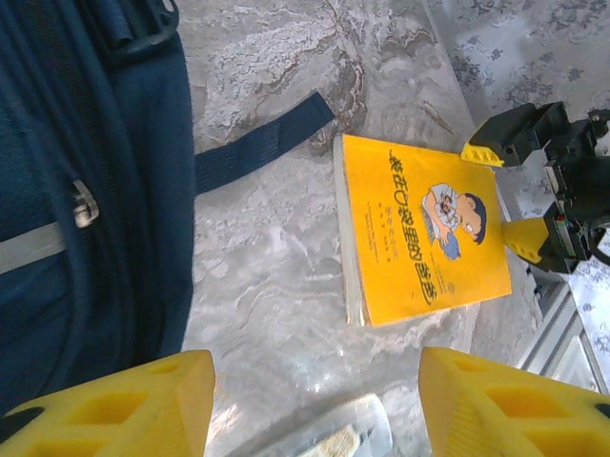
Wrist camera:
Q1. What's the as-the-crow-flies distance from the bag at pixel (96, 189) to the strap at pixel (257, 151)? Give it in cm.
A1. Looks like 12.5 cm.

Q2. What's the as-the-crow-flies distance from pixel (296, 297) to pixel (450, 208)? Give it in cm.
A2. Looks like 17.9 cm.

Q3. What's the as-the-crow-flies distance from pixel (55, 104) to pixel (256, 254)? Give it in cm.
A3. Looks like 13.7 cm.

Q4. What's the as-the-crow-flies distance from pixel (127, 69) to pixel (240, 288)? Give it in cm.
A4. Looks like 13.4 cm.

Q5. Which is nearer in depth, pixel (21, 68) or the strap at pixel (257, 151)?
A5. It looks like pixel (21, 68) is nearer.

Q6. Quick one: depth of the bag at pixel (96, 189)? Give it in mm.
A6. About 138 mm from the camera.

